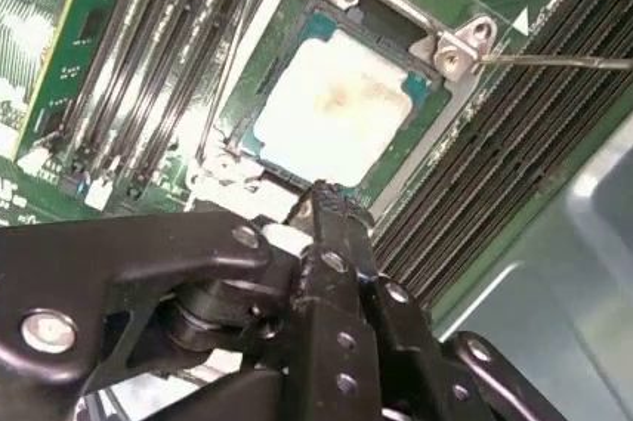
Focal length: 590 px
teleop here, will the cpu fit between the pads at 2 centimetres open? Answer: no
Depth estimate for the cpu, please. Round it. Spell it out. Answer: nineteen centimetres
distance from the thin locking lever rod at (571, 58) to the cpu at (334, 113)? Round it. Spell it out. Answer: eight centimetres
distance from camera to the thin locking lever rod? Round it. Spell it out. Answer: nineteen centimetres
